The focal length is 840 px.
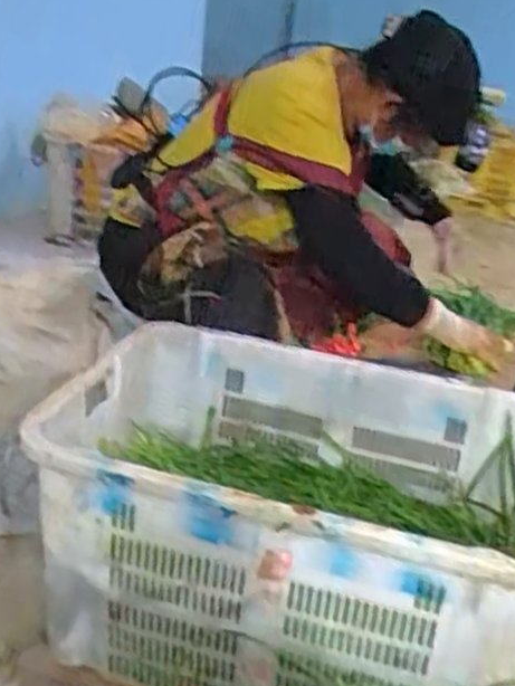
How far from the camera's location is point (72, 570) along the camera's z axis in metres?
1.063

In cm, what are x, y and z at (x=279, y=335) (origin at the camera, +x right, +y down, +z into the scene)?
(3.7, -1.2, 137.8)

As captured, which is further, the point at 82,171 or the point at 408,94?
the point at 82,171

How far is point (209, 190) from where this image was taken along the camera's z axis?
144.8 cm

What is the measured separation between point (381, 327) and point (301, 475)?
330 mm

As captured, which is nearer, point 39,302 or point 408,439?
point 408,439

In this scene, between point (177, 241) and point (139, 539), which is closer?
point (139, 539)

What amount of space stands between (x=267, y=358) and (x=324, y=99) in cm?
40.8

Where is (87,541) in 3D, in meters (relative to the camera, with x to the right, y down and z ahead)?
(-0.206, 0.240, 1.033)

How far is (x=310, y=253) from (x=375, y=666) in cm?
72.3

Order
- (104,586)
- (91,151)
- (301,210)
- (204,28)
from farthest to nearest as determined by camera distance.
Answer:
(204,28) > (91,151) > (301,210) > (104,586)

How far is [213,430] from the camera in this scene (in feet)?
4.568

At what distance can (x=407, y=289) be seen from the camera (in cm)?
145.7

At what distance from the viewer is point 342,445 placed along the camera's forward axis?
4.418 ft

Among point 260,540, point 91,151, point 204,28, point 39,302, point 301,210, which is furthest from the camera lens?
point 204,28

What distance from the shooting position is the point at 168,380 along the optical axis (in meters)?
1.379

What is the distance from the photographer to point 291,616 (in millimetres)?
991

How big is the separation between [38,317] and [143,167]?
70.6 cm

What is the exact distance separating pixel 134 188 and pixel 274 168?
0.289 metres

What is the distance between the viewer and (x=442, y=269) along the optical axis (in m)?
1.862

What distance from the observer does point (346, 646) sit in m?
0.987

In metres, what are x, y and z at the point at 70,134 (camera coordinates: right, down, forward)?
(-0.568, -0.635, 2.564)

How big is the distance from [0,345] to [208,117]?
783 mm
